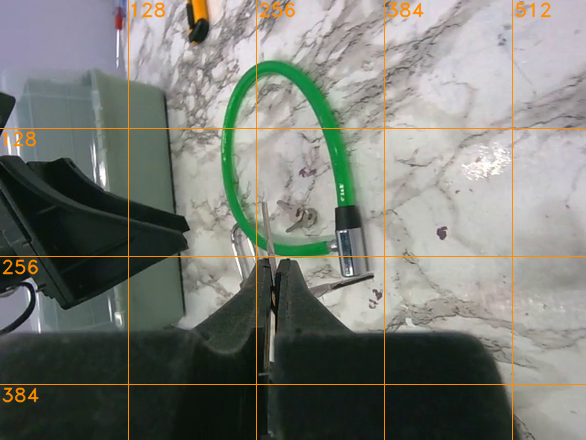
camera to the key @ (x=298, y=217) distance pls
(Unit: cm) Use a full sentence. The key @ (x=298, y=217) lies at roughly 36.0 centimeters from the camera.
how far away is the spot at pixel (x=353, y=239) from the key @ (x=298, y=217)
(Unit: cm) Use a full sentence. Measured in 3D, the distance from the key @ (x=298, y=217) to the spot at pixel (x=353, y=239) is 8.4 centimeters.
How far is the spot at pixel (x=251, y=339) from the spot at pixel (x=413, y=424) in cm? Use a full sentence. The direct distance between the spot at pixel (x=251, y=339) and the spot at pixel (x=413, y=424) works out to 4.8 centimeters.
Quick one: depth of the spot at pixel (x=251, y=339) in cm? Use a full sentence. The scene depth at the spot at pixel (x=251, y=339) is 7.2 centimeters.
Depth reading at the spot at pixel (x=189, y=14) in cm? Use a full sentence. The distance from the camera to the spot at pixel (x=189, y=14) is 46.0 centimeters.
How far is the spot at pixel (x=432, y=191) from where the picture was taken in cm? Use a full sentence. The spot at pixel (x=432, y=191) is at a depth of 25.0 centimeters.
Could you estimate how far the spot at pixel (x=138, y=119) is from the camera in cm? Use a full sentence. Relative to the camera, the spot at pixel (x=138, y=119) sits at a depth of 56.0 centimeters.
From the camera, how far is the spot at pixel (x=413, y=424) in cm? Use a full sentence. The range from the camera to the spot at pixel (x=413, y=424) is 2.8 centimeters.
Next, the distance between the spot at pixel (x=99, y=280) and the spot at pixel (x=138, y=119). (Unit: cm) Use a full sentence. The segment joining the spot at pixel (x=99, y=280) and the spot at pixel (x=138, y=119) has a length of 39.0 centimeters.
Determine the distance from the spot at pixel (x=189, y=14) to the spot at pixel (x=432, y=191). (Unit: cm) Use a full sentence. The distance of the spot at pixel (x=189, y=14) from the spot at pixel (x=432, y=191) is about 39.8 centimeters.
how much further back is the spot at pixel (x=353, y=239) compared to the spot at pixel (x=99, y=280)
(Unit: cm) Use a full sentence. Depth-wise, the spot at pixel (x=353, y=239) exceeds the spot at pixel (x=99, y=280) by 4.7 centimeters.
